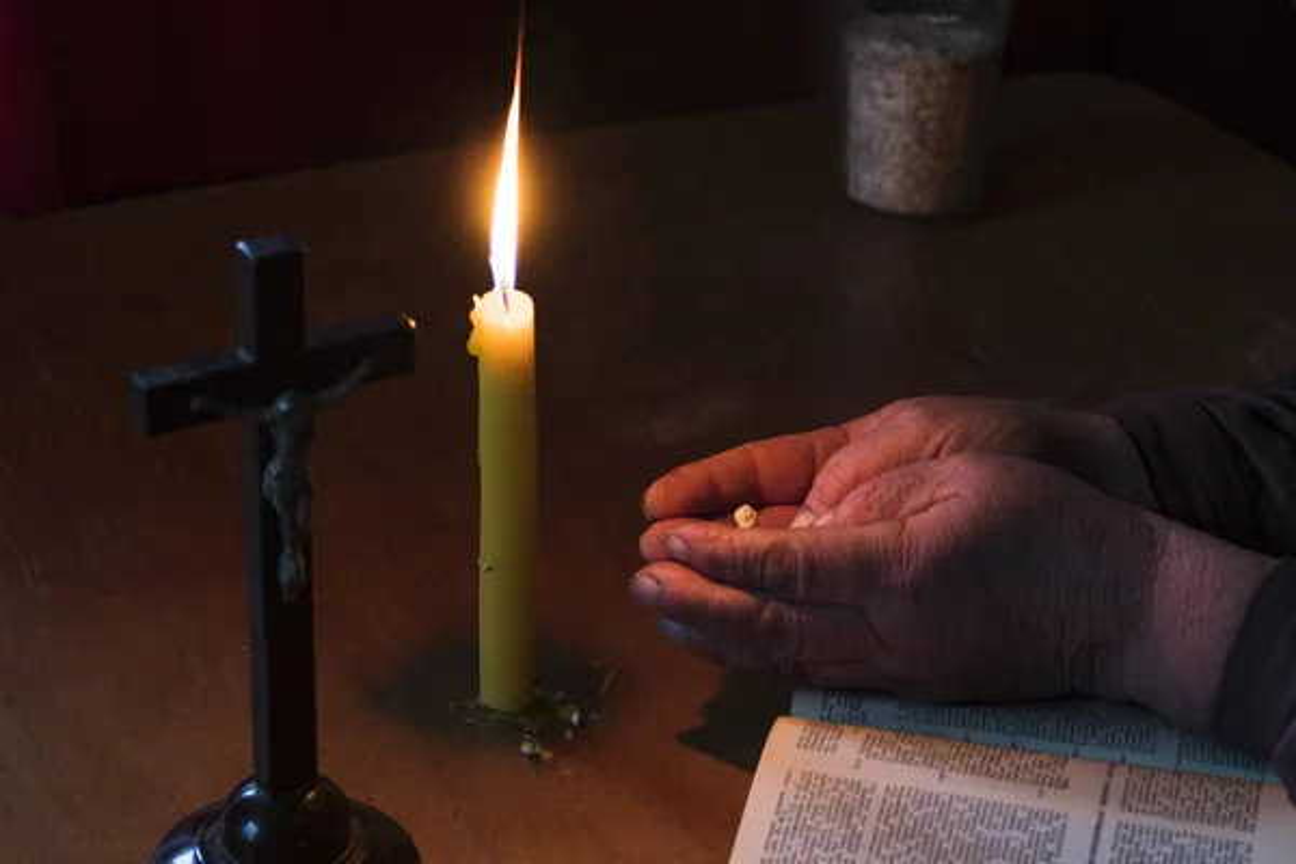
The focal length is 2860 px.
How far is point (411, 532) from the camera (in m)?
1.25
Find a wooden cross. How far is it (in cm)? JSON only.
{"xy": [275, 476], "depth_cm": 95.2}
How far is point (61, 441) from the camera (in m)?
1.31
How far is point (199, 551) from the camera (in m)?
1.23
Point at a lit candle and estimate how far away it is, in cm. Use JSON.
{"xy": [508, 456], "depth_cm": 109.6}
